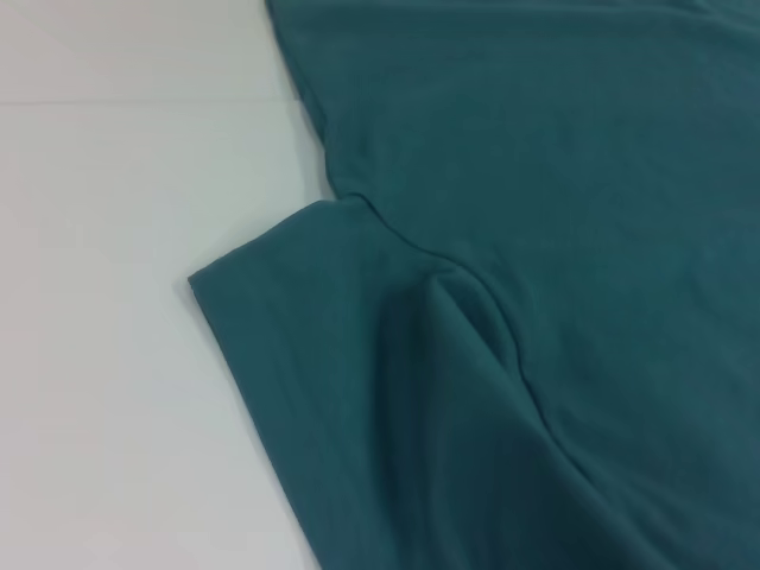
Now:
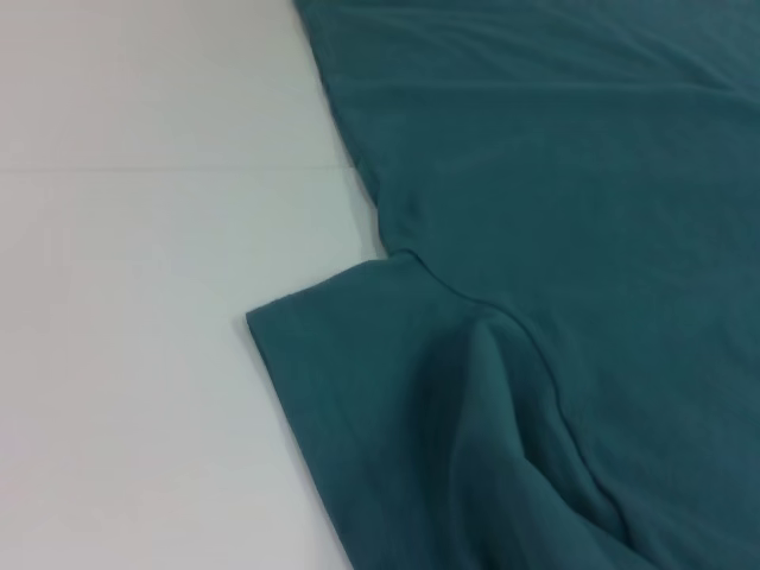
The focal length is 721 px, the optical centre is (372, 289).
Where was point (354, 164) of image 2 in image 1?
[299, 96]
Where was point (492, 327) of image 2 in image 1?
[450, 280]
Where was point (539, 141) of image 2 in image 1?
[501, 71]
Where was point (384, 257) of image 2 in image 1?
[331, 199]
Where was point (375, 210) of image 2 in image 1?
[322, 148]
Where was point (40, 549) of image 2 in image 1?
out of view
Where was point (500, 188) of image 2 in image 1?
[459, 123]
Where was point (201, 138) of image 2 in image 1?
[125, 65]
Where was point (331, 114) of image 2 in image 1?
[274, 38]
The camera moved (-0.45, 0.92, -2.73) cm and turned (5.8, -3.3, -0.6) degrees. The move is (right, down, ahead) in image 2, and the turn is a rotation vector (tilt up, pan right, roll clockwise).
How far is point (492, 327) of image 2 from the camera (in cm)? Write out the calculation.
Same point in image 1: (450, 280)
Lens distortion: small
Without the rotation = (450, 280) rotated by (-5.8, 3.3, 0.6) degrees = (492, 354)
Parallax in y = 354 - 327 = 27 px
Pixels from centre = 354 - 289 = 65 px
Depth = (focal length * move down - pixels from centre * move ahead) / parallax = (721 * 0.92 - 65 * (-2.73)) / 27 = (663.32 - (-177.45)) / 27 = 840.77 / 27 = 31.1 cm
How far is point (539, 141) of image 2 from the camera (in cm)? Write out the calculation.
Same point in image 1: (501, 71)
Lens distortion: small
Without the rotation = (501, 71) rotated by (-5.8, 3.3, 0.6) degrees = (542, 148)
Parallax in y = 148 - 141 = 7 px, too small to triangulate
Depth by eye ~ 43.8 cm
